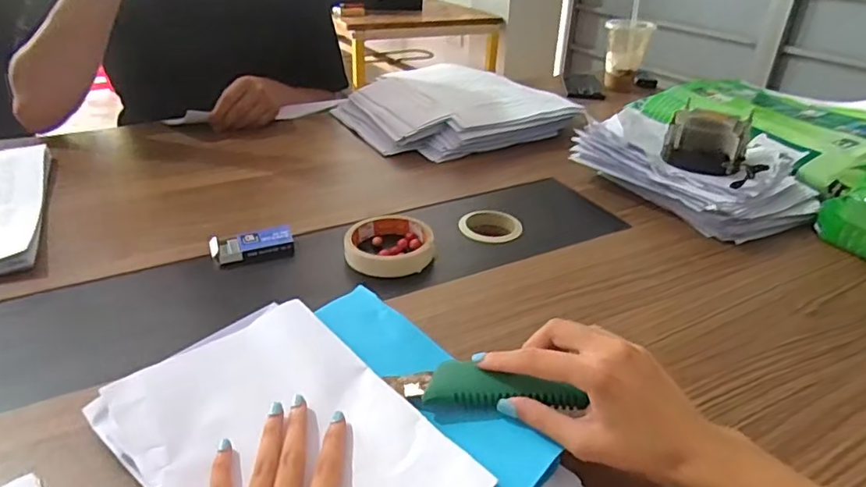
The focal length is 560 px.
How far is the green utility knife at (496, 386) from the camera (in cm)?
36.0
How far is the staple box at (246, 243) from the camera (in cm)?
55.5
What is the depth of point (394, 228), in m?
0.552
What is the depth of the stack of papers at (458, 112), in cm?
86.7
